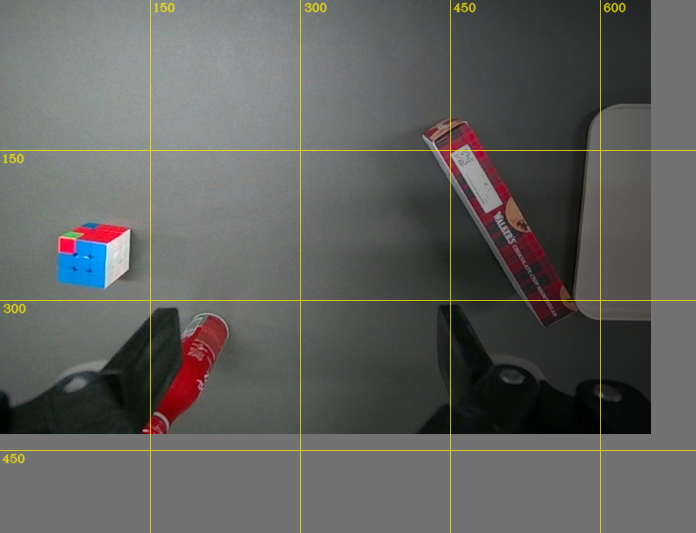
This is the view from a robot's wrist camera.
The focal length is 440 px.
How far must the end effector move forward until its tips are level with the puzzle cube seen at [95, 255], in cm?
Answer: 30.7
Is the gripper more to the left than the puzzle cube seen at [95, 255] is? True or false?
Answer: False.
